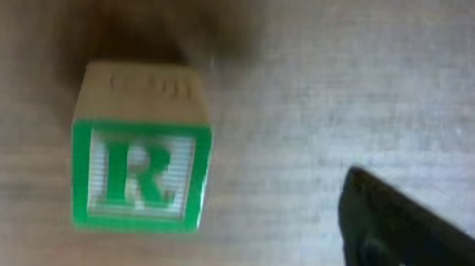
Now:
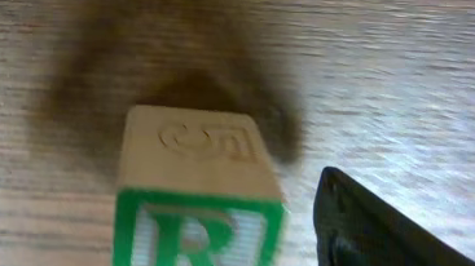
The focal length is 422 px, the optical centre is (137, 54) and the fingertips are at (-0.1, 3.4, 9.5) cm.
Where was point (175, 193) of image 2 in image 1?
[121, 123]
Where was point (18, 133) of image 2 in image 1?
out of view
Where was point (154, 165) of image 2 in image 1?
[104, 103]
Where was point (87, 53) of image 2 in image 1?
[48, 18]
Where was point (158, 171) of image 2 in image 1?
[108, 107]
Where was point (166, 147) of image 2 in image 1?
[115, 90]
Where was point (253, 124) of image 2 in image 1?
[192, 72]
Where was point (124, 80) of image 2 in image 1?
[83, 40]
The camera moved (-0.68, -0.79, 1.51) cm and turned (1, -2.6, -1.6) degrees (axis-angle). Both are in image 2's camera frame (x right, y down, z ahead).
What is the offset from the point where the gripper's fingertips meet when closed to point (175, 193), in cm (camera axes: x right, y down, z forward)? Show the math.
Same point in image 1: (121, 123)
Lens distortion: small
Corrected for the turn = (121, 123) rotated by (-1, 2.6, 1.6) degrees = (138, 130)
Shift in y = 130 − 193 = -63 px
Pixels from centre = 130 − 54 = 76 px
Depth = (focal length × move down − pixels from centre × move ahead) / shift = (422 × (-0.79) − 76 × 1.51) / (-63) = (-333.38 − 114.76) / (-63) = -448.14 / (-63) = 7.1 cm
Right of the camera = (x − centre x) × depth / focal length = (175 − 137) × 7.1 / 422 = 0.6 cm
Down from the camera = (y − centre y) × depth / focal length = (193 − 54) × 7.1 / 422 = 2.3 cm
From the fingertips = (right, down, depth) − fingertips = (0.6, 2.3, 7.1) − (-0.1, 3.4, 9.5) = (0.7, -1.1, -2.4) cm
Between the fingers? no
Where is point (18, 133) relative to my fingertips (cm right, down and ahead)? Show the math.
Same point in image 1: out of view, so can't triangulate
Estimated depth ≈ 10.8 cm
Right of the camera = (x − centre x) × depth / focal length = (18 − 137) × 10.8 / 422 = -3.0 cm
Down from the camera = (y − centre y) × depth / focal length = (133 − 54) × 10.8 / 422 = 2.0 cm
From the fingertips = (right, down, depth) − fingertips = (-3.0, 2.0, 10.8) − (-0.1, 3.4, 9.5) = (-2.9, -1.4, 1.3) cm
Between the fingers? no
